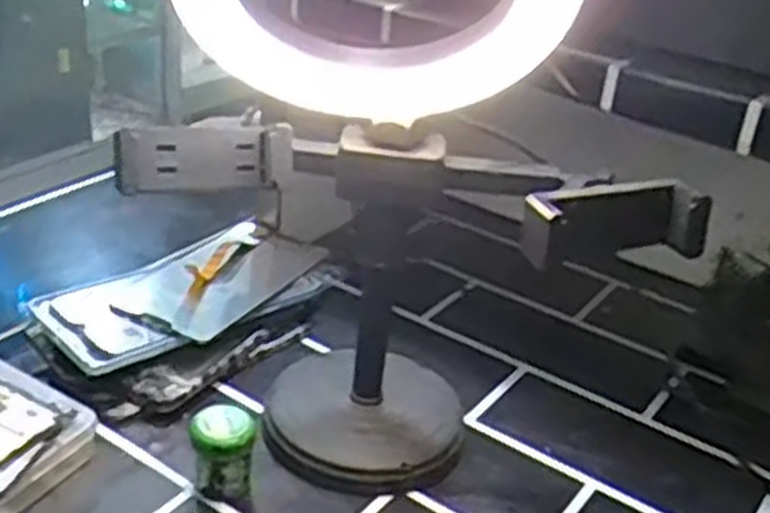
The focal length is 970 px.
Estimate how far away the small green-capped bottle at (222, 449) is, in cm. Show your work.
Edges: (222, 402), (222, 502)
Physical size ≈ 4.9 cm
Apparent size = 502 - 402 = 100 px
Depth = focal length · physical size / apparent size = 970 · 4.9 / 100 = 47.5 cm
